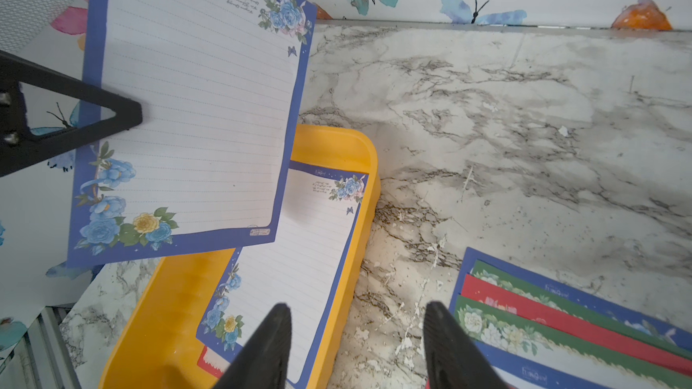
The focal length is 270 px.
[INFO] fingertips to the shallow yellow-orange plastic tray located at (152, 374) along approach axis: 118 millimetres
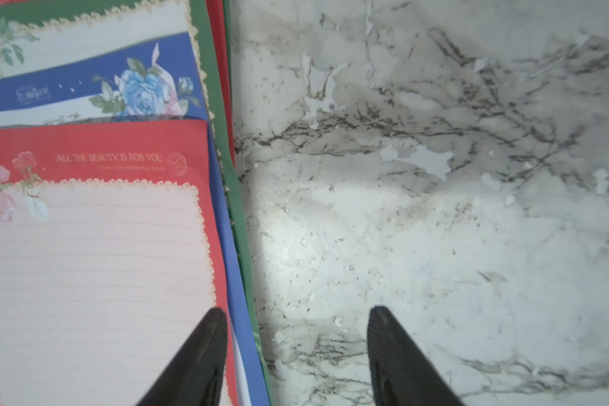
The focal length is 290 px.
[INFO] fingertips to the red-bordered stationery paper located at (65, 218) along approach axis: 62 millimetres
